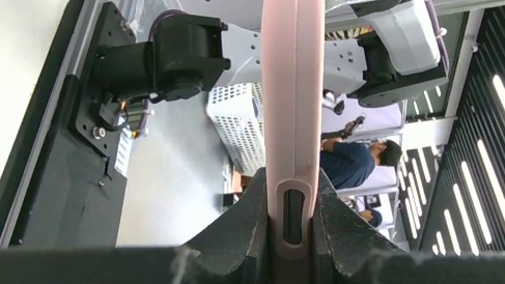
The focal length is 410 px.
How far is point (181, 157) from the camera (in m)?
0.691
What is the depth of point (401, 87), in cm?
51.7
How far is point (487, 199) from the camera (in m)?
4.527
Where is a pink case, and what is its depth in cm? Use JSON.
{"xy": [292, 10], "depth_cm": 7.9}
